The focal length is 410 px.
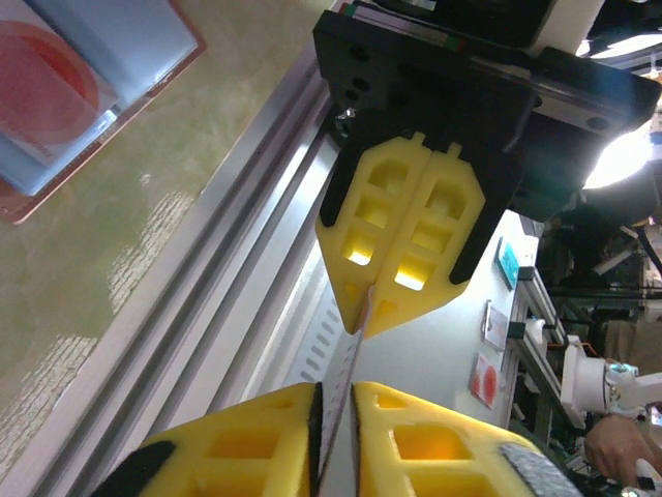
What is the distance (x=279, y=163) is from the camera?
1.030 ft

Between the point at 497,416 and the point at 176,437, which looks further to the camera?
the point at 497,416

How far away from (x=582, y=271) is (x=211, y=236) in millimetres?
3739

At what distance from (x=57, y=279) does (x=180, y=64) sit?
0.138 meters

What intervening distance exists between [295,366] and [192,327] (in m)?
0.096

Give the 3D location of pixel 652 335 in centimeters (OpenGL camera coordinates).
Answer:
(225.6, -61.6, -282.7)

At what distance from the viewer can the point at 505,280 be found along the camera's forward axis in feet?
2.198

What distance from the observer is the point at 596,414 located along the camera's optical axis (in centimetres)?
90.1

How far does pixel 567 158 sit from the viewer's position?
13.5 cm

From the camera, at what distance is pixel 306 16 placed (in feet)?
1.114

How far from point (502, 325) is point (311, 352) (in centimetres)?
43.5

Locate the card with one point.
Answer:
(353, 337)

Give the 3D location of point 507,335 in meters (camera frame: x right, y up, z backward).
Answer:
(0.292, -0.145, -0.669)

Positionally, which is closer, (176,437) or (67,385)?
(176,437)

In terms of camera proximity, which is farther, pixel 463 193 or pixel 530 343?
pixel 530 343

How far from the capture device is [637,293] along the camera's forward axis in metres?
2.931

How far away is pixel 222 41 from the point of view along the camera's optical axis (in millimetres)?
275

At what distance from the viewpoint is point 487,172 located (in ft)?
0.378
